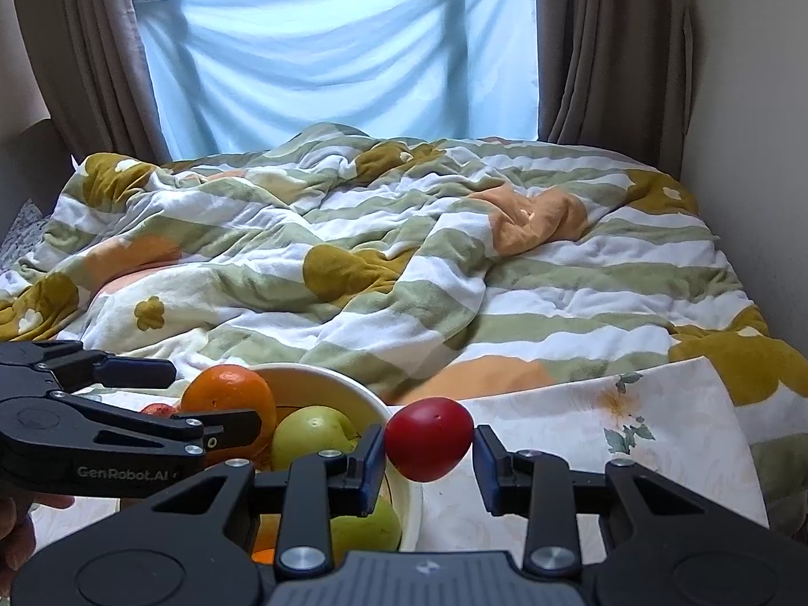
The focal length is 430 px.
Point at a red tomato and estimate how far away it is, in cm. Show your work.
Pixel: (431, 440)
Edge pixels: (396, 469), (460, 404)
Size in pixels = √((460 − 396)² + (469 − 404)²) = 91 px
True size ≈ 3.1 cm
Distance from the camera = focal length × true size ÷ size in pixels = 430 × 3.1 ÷ 91 = 14.6 cm
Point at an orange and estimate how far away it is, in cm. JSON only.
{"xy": [229, 394], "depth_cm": 20.9}
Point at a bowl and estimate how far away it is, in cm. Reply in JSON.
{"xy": [334, 377], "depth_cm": 26.6}
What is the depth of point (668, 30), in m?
0.79
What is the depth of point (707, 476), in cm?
22.2
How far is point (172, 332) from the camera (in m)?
0.62
